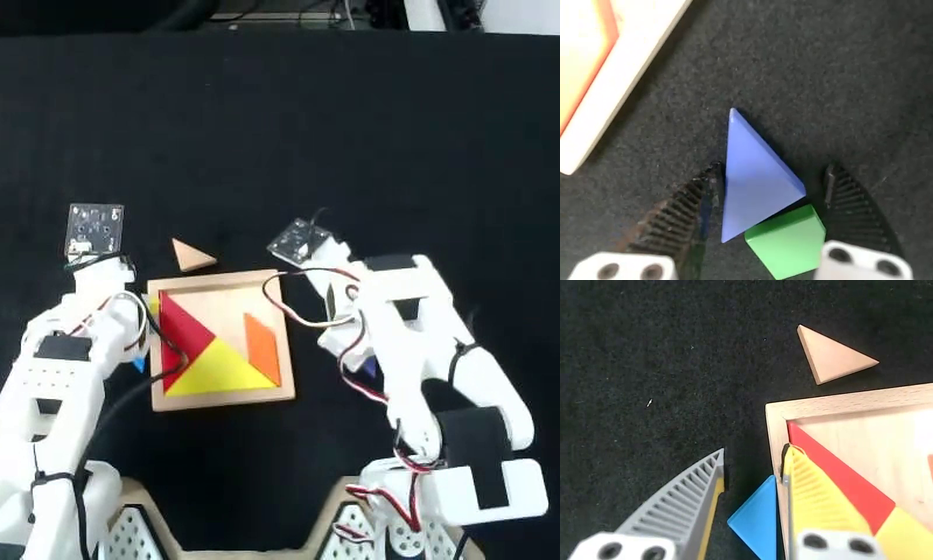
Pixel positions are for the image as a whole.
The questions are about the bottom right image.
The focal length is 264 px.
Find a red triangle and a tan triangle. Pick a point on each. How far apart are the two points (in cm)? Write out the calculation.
Red triangle: pixel (850, 477), depth ≈ 13.6 cm
Tan triangle: pixel (834, 355), depth ≈ 14.8 cm
Difference across the image ≈ 6.5 cm
Depth difference = 14.8 - 13.6 = 1.2 cm
Total distance = √(difference across the image² + depth difference²) = √(6.5² + 1.2²) = 6.6 cm
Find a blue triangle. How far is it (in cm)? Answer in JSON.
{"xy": [755, 519], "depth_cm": 13.3}
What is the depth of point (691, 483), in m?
0.102
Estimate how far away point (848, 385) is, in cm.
15.2
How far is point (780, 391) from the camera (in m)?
0.152
